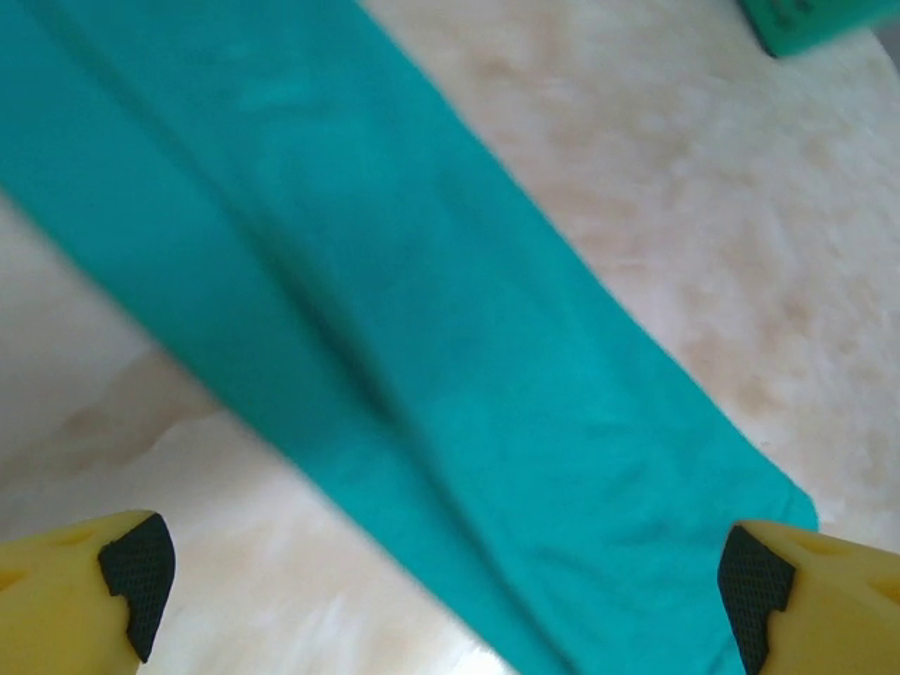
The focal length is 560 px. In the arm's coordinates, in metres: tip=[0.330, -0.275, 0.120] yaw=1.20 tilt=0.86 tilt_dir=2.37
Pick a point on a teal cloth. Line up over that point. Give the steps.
Teal cloth: pixel (422, 352)
Going straight down, the gripper lands at: (314, 533)
Offset right in the image ≈ 0.034 m
Offset up in the image ≈ 0.066 m
Image right, in the arm's axes = (cos(yaw), sin(yaw)) = (cos(1.20), sin(1.20)) = (0.362, 0.932)
Image up, in the arm's axes = (-sin(yaw), cos(yaw)) = (-0.932, 0.362)
Move = offset right × image right + offset up × image up = 0.034 × (0.362, 0.932) + 0.066 × (-0.932, 0.362) = (-0.049, 0.056) m
Target = tip + move = (0.330, -0.275) + (-0.049, 0.056) = (0.281, -0.219) m
Length of the move = √((-0.049)² + 0.056²) = 0.074 m
Already lined up (within 0.02 m)? 0.074 ≥ 0.02, so no
